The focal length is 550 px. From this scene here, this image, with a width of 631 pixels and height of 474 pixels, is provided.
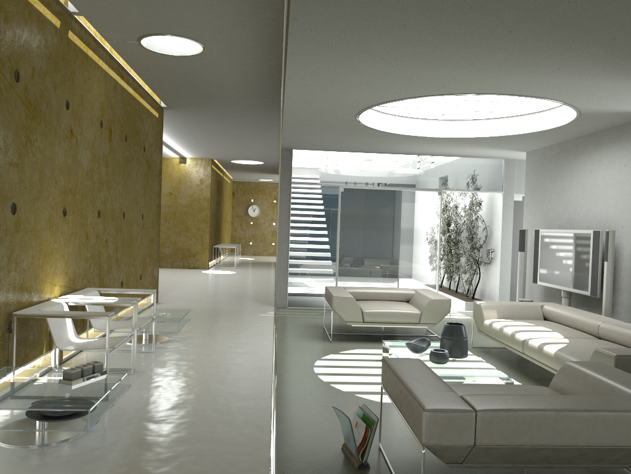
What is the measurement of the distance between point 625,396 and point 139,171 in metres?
6.75

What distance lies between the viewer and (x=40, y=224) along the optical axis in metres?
4.61

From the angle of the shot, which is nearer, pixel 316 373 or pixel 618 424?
pixel 618 424

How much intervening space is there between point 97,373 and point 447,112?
5419mm

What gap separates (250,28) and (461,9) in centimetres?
267

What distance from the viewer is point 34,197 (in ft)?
14.7

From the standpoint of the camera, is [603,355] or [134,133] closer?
[603,355]

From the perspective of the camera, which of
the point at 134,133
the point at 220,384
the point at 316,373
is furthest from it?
the point at 134,133

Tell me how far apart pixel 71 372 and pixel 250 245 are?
68.0 feet

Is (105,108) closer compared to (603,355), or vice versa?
(603,355)

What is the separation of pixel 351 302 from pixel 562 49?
373 centimetres

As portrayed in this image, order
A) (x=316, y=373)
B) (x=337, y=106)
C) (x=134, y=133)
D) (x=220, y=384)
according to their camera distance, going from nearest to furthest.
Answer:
(x=220, y=384) → (x=316, y=373) → (x=337, y=106) → (x=134, y=133)

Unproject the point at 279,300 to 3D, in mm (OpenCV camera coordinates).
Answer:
(-615, 1078, 9324)

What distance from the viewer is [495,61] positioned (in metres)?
4.16

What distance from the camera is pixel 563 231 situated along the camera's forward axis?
7075 millimetres

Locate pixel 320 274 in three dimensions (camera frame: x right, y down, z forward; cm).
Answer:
(8, 64, 937)

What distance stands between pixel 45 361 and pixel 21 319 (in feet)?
2.41

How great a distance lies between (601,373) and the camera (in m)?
3.29

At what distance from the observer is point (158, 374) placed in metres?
4.99

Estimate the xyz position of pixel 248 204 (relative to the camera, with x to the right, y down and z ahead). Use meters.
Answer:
(-2.99, -1.44, 24.24)

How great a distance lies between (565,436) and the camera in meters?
2.56

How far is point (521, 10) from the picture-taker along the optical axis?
3.20m

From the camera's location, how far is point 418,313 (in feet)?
21.9
